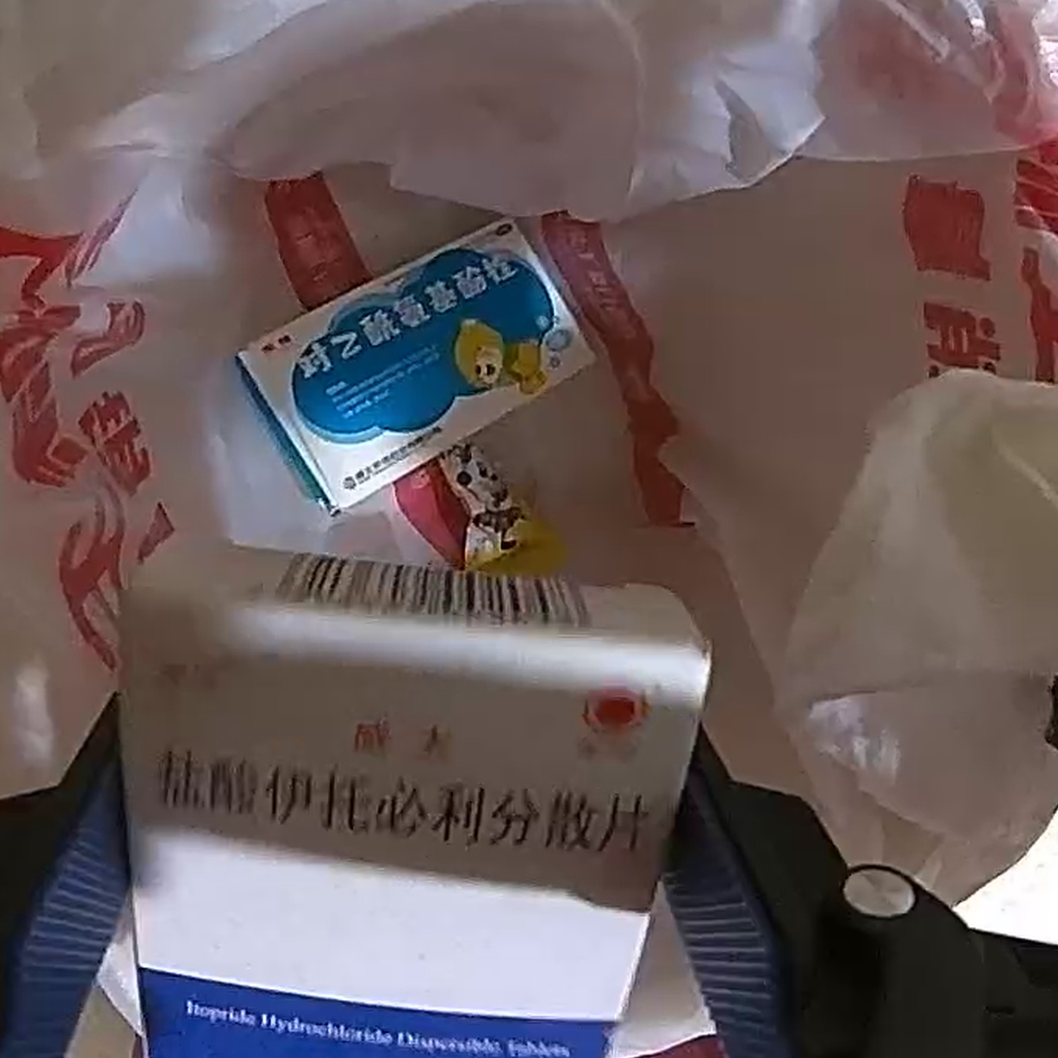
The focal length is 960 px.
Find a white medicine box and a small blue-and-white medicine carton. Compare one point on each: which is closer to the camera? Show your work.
White medicine box: at (403, 820), depth ≈ 9.3 cm
Small blue-and-white medicine carton: at (419, 361), depth ≈ 30.5 cm
Depths: 9.3 < 30.5
Answer: white medicine box
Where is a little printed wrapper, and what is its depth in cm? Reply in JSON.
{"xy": [495, 509], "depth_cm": 33.7}
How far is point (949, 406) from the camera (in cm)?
10.4
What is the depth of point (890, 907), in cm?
7.0
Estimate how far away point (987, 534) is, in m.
0.09
